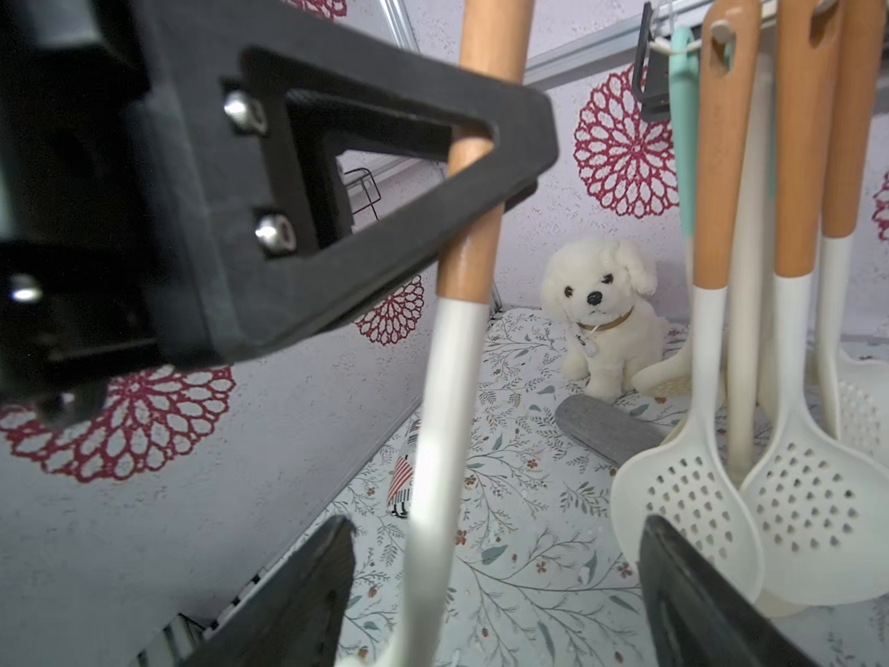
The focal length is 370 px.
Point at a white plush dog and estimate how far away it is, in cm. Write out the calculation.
Location: (602, 274)
Opposite edges: (589, 239), (620, 395)
Span in pixels = √((620 − 589)² + (395 − 239)²) = 159 px
Actual span ≈ 22.5 cm
Distance from the camera = focal length × actual span ÷ span in pixels = 370 × 22.5 ÷ 159 = 52.4 cm
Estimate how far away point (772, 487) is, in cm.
26.4
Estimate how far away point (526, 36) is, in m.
0.09
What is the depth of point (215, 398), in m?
0.52
